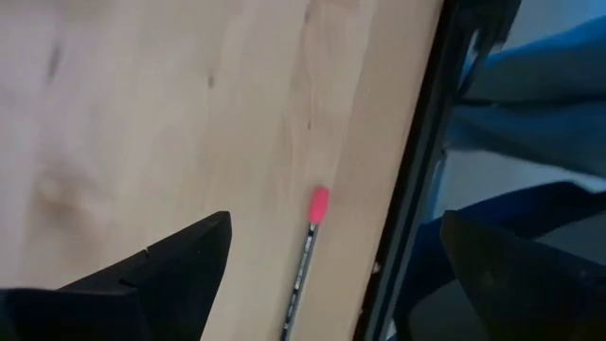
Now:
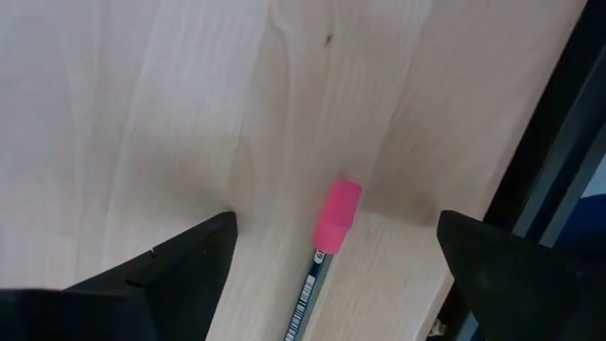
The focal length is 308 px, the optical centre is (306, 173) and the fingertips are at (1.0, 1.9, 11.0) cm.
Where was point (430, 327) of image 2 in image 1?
[371, 267]
